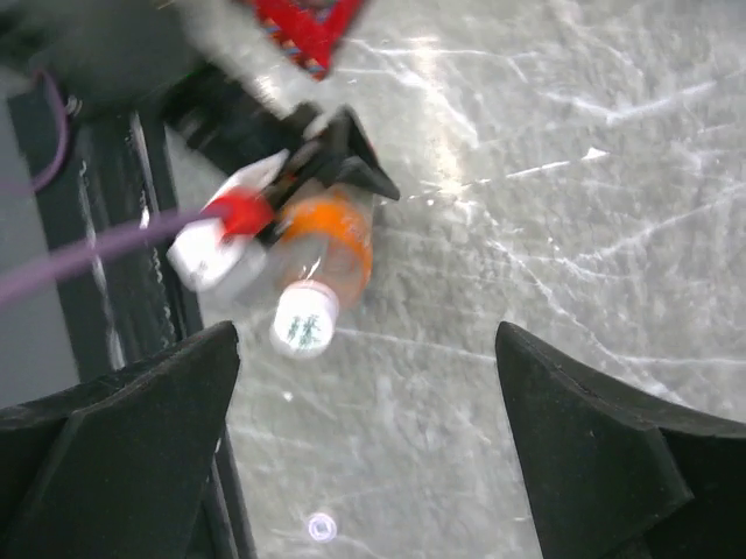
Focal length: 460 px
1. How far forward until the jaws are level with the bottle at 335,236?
3.6 in
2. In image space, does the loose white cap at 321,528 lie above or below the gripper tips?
below
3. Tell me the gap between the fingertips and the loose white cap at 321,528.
16.2 in
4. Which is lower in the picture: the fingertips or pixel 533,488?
pixel 533,488
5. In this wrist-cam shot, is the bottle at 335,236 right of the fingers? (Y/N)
N
